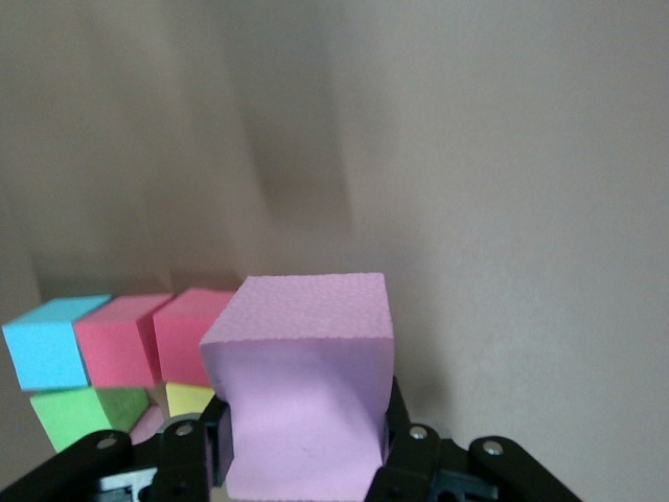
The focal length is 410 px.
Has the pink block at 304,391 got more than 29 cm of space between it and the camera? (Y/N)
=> N
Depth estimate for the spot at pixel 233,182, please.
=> 32.9 cm
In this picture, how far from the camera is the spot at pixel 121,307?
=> 35.0 cm
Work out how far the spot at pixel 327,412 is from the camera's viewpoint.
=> 12.6 cm
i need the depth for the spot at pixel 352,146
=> 30.6 cm
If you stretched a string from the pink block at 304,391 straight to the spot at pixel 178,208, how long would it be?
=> 26.5 cm
